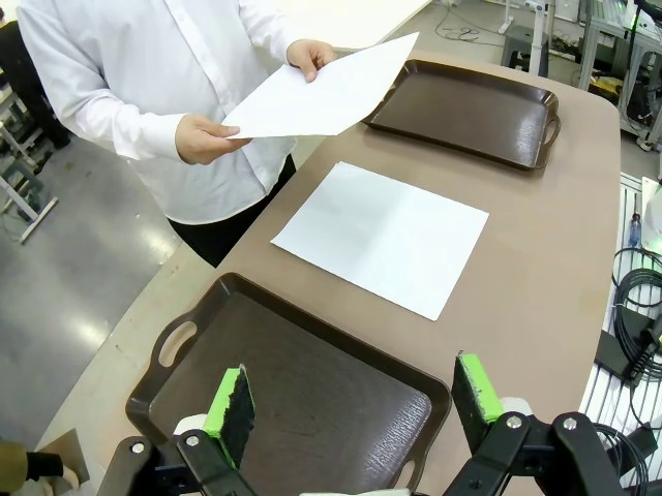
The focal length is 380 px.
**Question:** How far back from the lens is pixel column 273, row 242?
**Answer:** Around 62.6 cm

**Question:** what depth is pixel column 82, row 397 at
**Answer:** Around 144.8 cm

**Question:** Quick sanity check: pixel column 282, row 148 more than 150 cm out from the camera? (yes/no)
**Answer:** No

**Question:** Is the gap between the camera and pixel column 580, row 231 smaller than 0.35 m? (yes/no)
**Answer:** No

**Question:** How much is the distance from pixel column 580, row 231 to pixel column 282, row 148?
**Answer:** Around 62.9 cm

